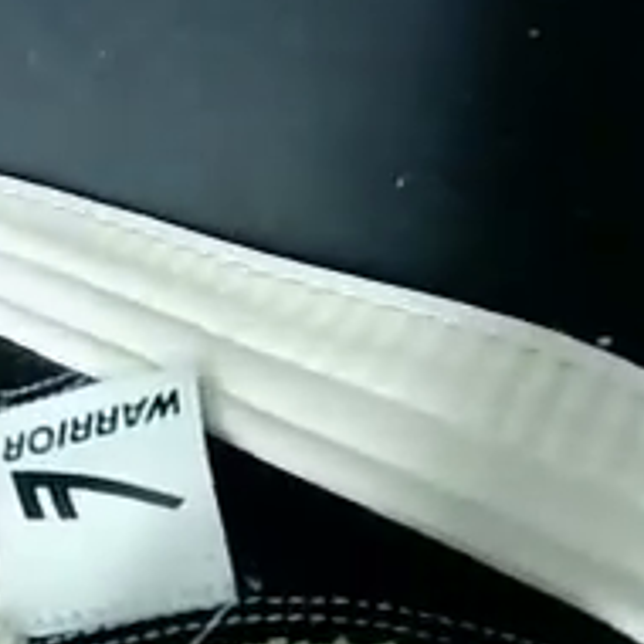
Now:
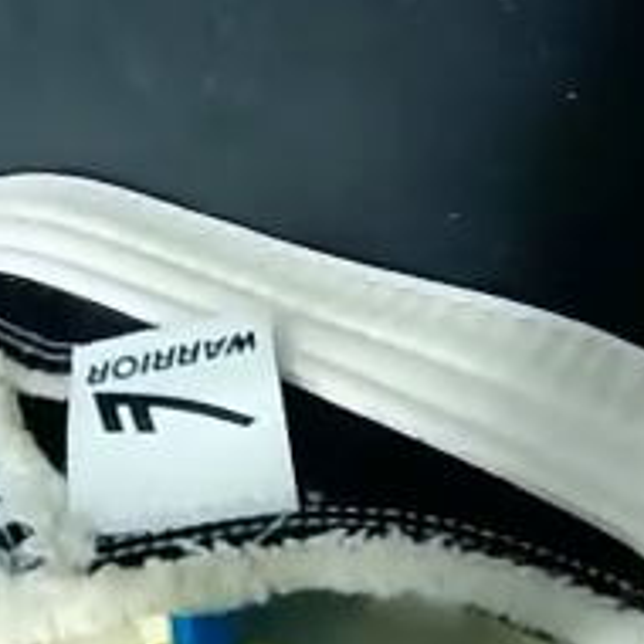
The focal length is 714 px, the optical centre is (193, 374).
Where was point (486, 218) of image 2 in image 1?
[444, 184]
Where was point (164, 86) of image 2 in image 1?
[57, 61]
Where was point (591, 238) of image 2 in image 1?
[574, 202]
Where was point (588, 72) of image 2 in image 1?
[556, 3]
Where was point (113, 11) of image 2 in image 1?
out of view
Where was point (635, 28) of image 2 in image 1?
out of view
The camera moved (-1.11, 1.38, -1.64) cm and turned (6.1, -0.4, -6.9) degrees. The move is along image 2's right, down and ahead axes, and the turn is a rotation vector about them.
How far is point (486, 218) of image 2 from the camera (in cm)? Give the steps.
In image 1: (444, 184)
Lens distortion: too large to triangulate
Estimated depth ≈ 10.8 cm
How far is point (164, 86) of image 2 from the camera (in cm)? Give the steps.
In image 1: (57, 61)
Lens distortion: too large to triangulate
Estimated depth ≈ 13.7 cm
